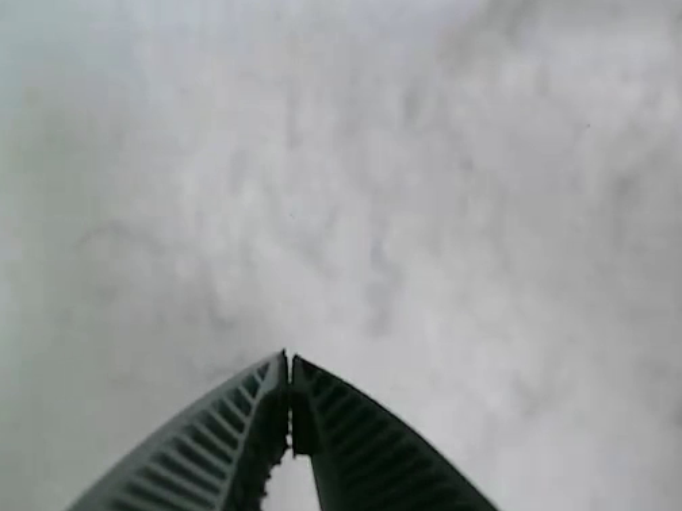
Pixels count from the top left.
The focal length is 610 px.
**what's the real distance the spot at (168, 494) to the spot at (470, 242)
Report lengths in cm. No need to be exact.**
Roughly 10 centimeters.

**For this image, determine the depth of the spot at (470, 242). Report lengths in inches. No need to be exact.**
Roughly 6 inches.

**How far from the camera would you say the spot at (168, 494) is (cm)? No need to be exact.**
Roughly 9 centimeters.

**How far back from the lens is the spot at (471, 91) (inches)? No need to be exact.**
Roughly 6 inches.

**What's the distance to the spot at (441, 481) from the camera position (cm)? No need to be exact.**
Roughly 9 centimeters.

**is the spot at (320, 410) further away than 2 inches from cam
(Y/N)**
Y.

